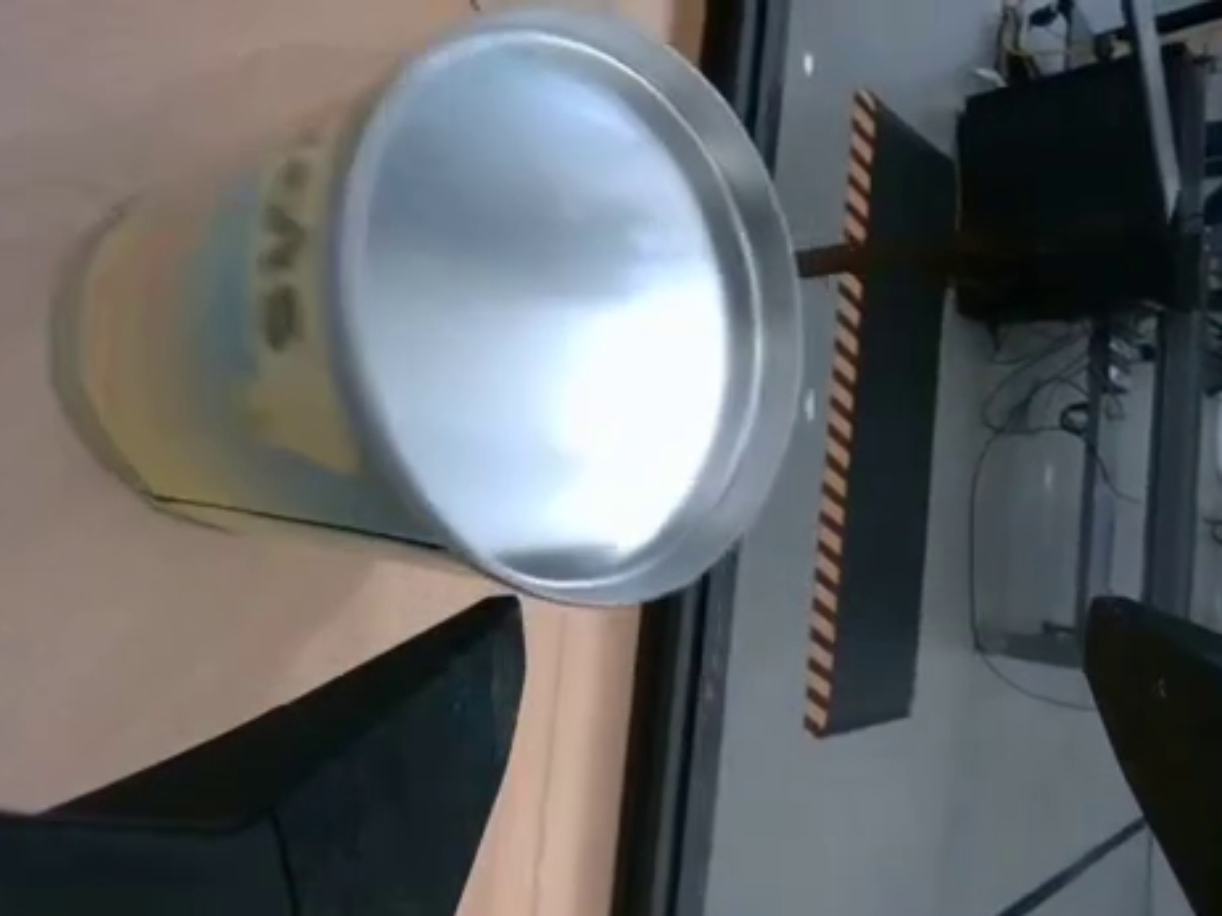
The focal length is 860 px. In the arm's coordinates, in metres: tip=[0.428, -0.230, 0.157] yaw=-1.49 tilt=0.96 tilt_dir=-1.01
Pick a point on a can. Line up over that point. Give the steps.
Can: at (576, 373)
Going straight down, the gripper lands at: (361, 574)
Gap right in the picture ≈ -0.026 m (measured parallel to the ground, though from here the point appears right of the landing spot)
Gap up in the picture ≈ 0.031 m
Picture right, in the arm's axes = (cos(yaw), sin(yaw)) = (cos(-1.49), sin(-1.49)) = (0.081, -0.997)
Picture up, in the arm's axes = (-sin(yaw), cos(yaw)) = (0.997, 0.081)
Move = gap right × picture right + gap up × picture up = -0.026 × (0.081, -0.997) + 0.031 × (0.997, 0.081) = (0.029, 0.028) m
Target = tip + move = (0.428, -0.230) + (0.029, 0.028) = (0.457, -0.202) m
Distance to move = √(0.029² + 0.028²) = 0.040 m
Lined up before the move (within 0.02 m)? 0.040 ≥ 0.02, so no
